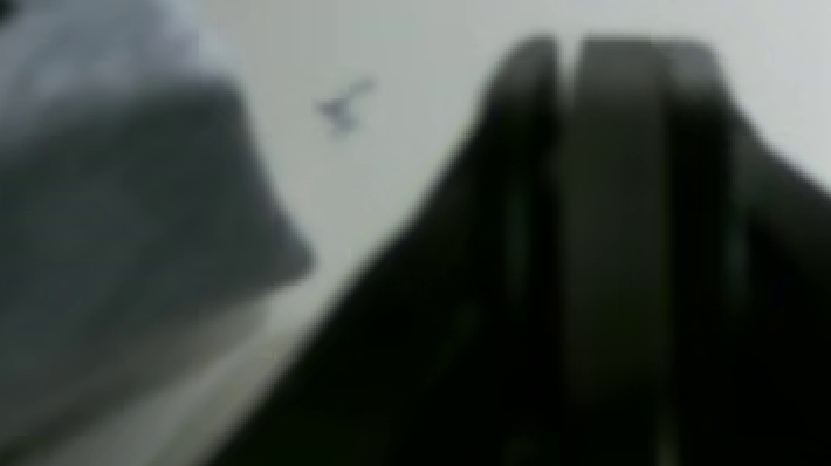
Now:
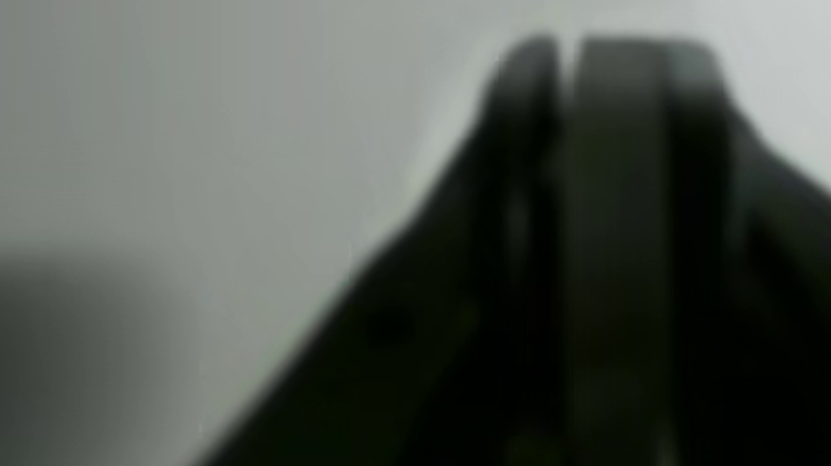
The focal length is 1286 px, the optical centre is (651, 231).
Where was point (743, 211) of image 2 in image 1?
on the gripper
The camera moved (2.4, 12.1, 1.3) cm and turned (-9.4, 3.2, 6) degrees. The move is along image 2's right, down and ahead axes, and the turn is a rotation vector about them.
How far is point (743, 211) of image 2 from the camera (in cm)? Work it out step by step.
In image 1: it moves with the camera, so can't triangulate
Depth ≈ 9.4 cm
